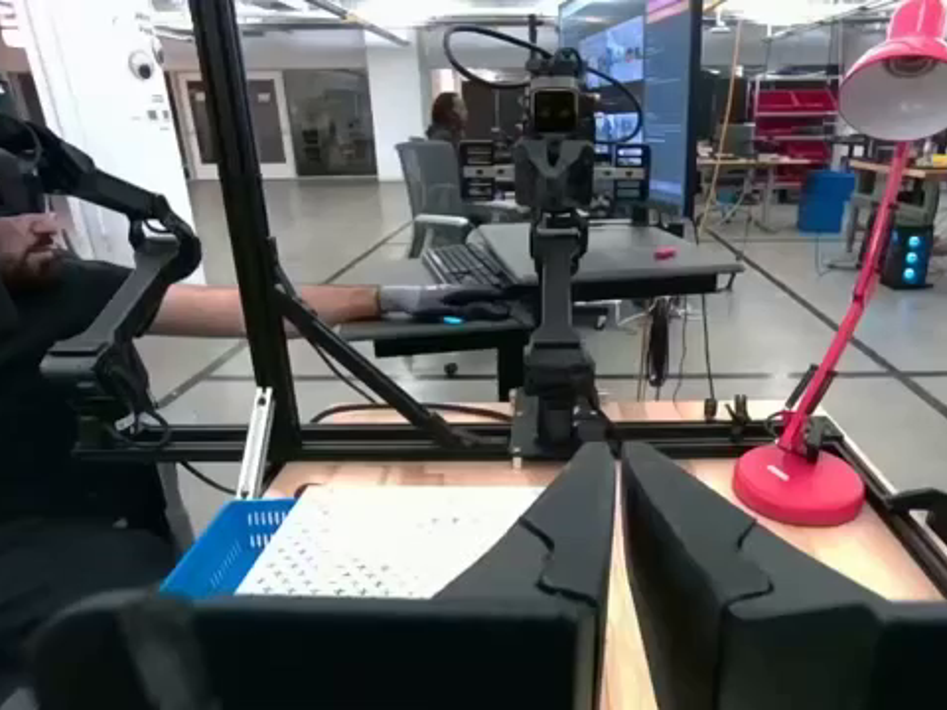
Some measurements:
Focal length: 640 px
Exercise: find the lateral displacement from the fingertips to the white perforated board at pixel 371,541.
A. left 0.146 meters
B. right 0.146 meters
A. left 0.146 meters

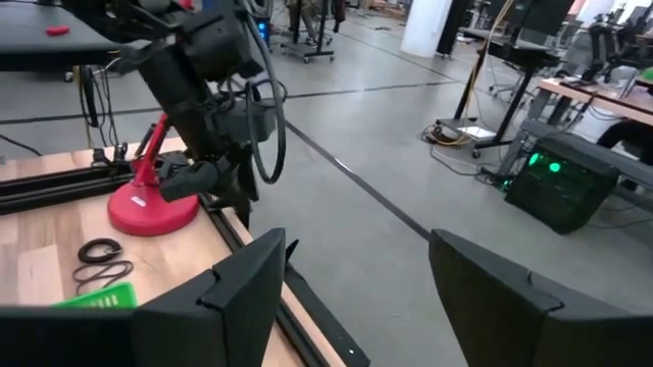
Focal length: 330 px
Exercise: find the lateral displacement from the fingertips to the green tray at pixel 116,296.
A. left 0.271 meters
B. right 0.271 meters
A. left 0.271 meters

